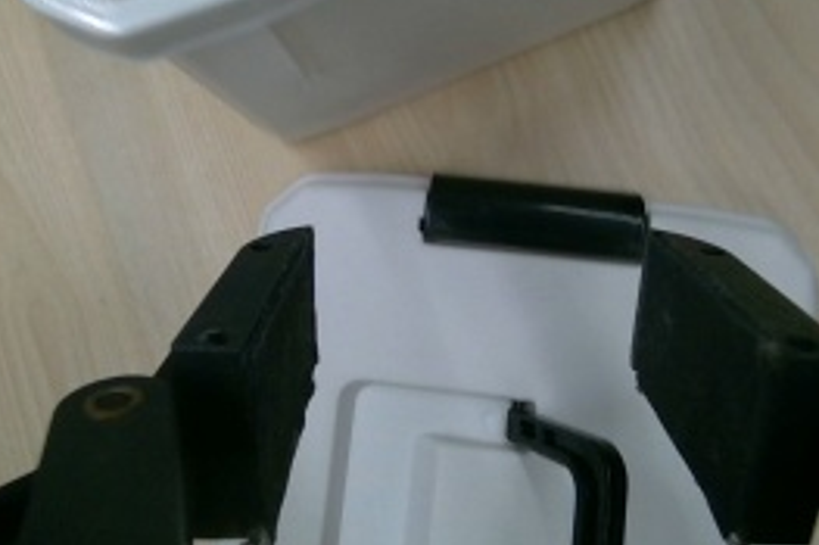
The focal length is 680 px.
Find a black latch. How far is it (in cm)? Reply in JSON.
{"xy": [537, 216], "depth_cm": 20.7}
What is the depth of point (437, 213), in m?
0.210
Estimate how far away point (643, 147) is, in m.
0.239
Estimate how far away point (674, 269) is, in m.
0.090
